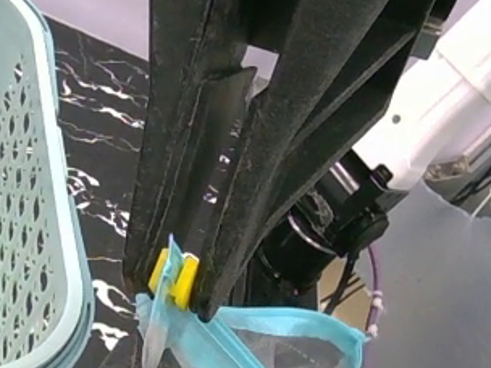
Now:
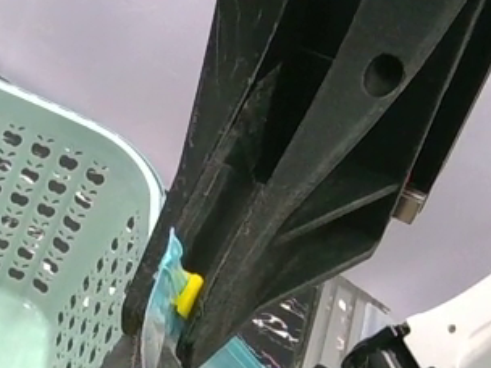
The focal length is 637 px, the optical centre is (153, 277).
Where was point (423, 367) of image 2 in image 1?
[372, 166]
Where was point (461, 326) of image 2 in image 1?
[405, 115]
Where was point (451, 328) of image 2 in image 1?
[395, 118]
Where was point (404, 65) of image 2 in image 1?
moved
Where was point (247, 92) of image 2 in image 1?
moved
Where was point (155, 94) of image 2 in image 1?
out of view
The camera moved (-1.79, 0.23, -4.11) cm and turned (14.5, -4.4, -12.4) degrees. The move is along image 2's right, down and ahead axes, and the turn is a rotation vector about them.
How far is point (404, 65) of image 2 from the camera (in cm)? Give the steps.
Same point in image 1: it moved, so can't triangulate
Depth ≈ 13.7 cm
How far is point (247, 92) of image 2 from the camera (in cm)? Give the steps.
Same point in image 1: it moved, so can't triangulate
Depth ≈ 15.1 cm
